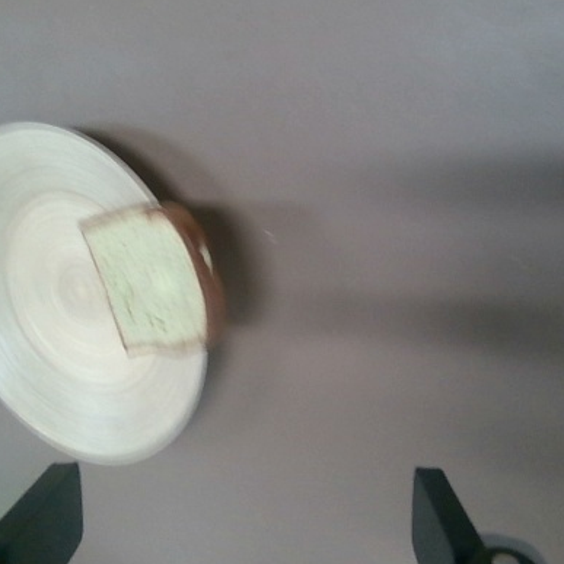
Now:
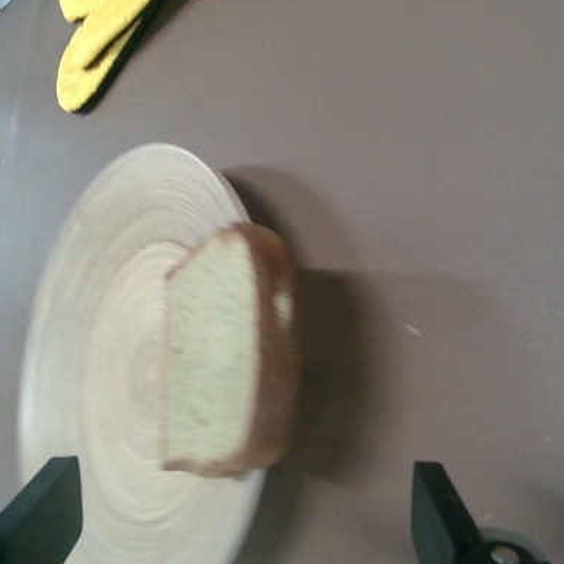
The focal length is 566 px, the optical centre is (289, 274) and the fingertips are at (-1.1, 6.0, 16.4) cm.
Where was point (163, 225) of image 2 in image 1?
[52, 179]
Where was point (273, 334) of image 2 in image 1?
[203, 270]
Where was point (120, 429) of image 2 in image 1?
[66, 331]
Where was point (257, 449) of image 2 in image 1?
[208, 331]
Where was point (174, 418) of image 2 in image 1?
[127, 319]
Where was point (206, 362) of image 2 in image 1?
[151, 287]
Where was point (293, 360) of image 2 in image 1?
[217, 279]
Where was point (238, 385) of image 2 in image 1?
[186, 300]
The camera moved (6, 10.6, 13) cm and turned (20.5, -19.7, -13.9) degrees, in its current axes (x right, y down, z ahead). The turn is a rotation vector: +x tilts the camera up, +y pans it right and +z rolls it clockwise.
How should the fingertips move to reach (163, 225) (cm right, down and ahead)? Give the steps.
Match in image 1: (52, 179)
Lens distortion: small
With the camera's turn undone = (52, 179) rotated by (-20.5, 19.7, 13.9) degrees = (263, 356)
Disparity in y = 356 - 225 = 131 px
Pixels from centre = 356 - 274 = 82 px
Depth = (focal length · move down - pixels from centre · move ahead) / disparity = (566 · 10.6 - 82 · 13) / 131 = (5999.6 - 1066) / 131 = 4933.6 / 131 = 37.7 cm
Right of the camera = (x - centre x) · depth / focal length = (163 - 289) · 37.7 / 566 = -8.4 cm
Down from the camera = (y - centre y) · depth / focal length = (225 - 274) · 37.7 / 566 = -3.3 cm
Offset = (right, down, depth) - fingertips = (-8.4, -3.3, 37.7) - (-1.1, 6.0, 16.4) = (-7.3, -9.3, 21.3) cm
Would the fingertips close on that exact spot? no
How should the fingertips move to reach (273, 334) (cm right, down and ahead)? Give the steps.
Match in image 1: (203, 270)
Lens distortion: small
With the camera's turn undone = (203, 270) rotated by (-20.5, 19.7, 13.9) degrees = (378, 484)
Disparity in y = 484 - 334 = 150 px
Pixels from centre = 484 - 274 = 210 px
Depth = (focal length · move down - pixels from centre · move ahead) / disparity = (566 · 10.6 - 210 · 13) / 150 = (5999.6 - 2730) / 150 = 3269.6 / 150 = 21.8 cm
Right of the camera = (x - centre x) · depth / focal length = (273 - 289) · 21.8 / 566 = -0.6 cm
Down from the camera = (y - centre y) · depth / focal length = (334 - 274) · 21.8 / 566 = 2.3 cm
Offset = (right, down, depth) - fingertips = (-0.6, 2.3, 21.8) - (-1.1, 6.0, 16.4) = (0.5, -3.7, 5.4) cm
Would the fingertips close on that exact spot? no
